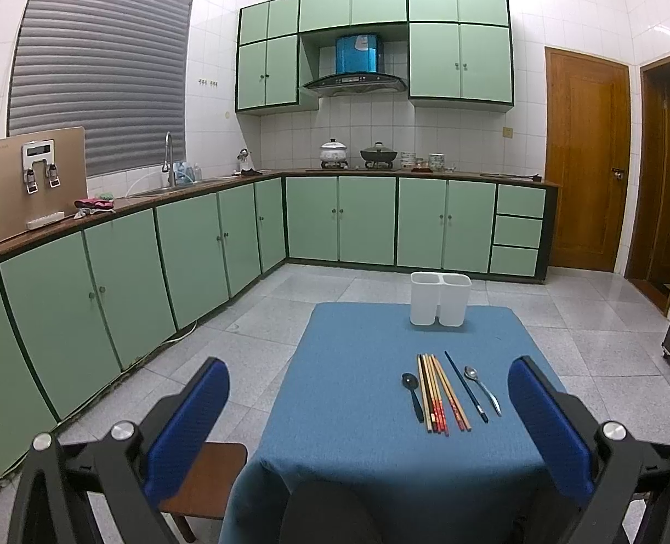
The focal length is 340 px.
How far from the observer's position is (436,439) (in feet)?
1.60

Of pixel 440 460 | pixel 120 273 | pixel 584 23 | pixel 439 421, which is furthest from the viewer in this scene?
pixel 584 23

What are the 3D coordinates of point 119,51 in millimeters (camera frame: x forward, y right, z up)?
(1440, -1400, 1347)

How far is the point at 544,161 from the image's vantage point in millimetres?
2412

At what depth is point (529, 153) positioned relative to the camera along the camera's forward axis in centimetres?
243.9

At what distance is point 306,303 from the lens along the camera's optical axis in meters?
2.18

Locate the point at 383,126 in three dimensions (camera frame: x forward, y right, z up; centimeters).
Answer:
(279.4, 41.3, 130.3)

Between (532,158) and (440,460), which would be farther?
(532,158)

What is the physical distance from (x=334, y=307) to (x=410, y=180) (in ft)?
5.52

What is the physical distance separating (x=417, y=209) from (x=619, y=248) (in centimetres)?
211.1

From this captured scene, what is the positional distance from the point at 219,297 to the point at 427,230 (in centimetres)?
156.0

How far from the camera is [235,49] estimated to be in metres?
2.52

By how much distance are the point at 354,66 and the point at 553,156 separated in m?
1.89

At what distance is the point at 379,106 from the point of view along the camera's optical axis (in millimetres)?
2744

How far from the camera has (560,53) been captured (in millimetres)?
1993

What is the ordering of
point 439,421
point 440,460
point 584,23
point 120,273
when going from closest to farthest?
1. point 440,460
2. point 439,421
3. point 120,273
4. point 584,23

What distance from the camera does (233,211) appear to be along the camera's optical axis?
211.2cm

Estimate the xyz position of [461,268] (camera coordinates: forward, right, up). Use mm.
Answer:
(2460, 966, 28)

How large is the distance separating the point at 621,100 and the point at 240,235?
11.369ft

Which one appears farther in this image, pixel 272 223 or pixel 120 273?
pixel 272 223

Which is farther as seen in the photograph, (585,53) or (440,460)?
(585,53)

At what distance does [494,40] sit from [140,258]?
105.98 inches

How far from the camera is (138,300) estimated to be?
143.6 centimetres
